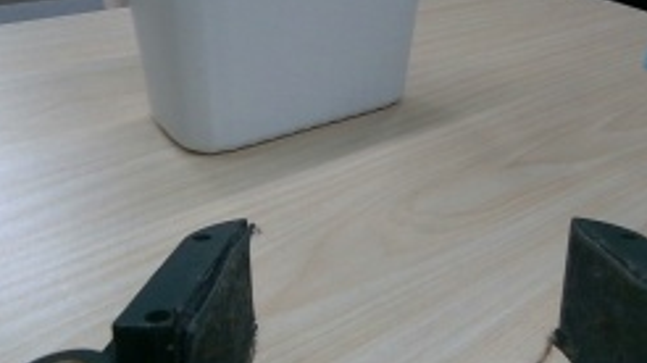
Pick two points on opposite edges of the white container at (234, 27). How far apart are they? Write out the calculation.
Physical size ~ 13.7 cm
Edges: (138, 27), (411, 27)
Apparent size = 411 - 138 = 273 px
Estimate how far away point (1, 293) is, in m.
0.20
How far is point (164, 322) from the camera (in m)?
0.07
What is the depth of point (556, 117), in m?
0.34
